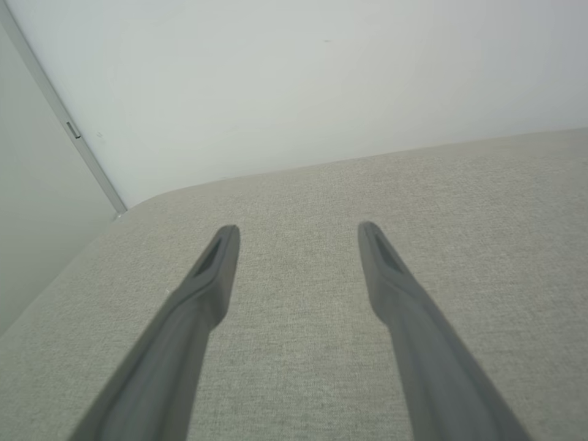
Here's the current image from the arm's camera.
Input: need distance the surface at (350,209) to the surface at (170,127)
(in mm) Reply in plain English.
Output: In the real scene, the surface at (350,209) and the surface at (170,127) are separated by 498 millimetres, point to point.
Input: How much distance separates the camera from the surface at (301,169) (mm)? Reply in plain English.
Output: The range from the camera to the surface at (301,169) is 456 millimetres.
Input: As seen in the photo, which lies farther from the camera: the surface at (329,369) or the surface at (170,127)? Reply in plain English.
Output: Between the surface at (170,127) and the surface at (329,369), the one that lies farther from the camera is the surface at (170,127).
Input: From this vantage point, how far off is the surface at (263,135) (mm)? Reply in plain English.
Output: Relative to the camera, the surface at (263,135) sits at a depth of 631 millimetres.
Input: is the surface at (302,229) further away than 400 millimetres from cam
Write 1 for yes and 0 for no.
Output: 0
